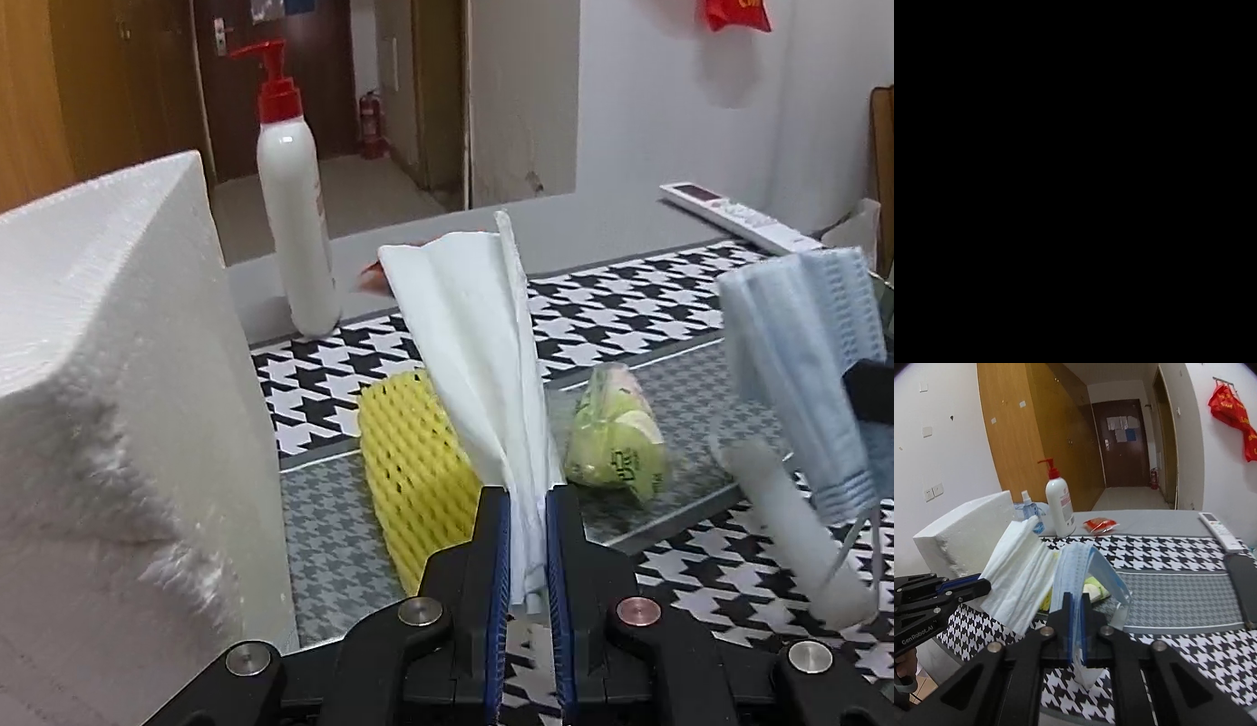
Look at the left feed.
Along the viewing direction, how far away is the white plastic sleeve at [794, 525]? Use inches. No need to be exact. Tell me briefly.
8 inches.

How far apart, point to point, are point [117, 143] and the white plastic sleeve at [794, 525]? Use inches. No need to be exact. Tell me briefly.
Roughly 74 inches.

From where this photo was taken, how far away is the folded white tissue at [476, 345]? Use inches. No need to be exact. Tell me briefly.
Depth: 5 inches.

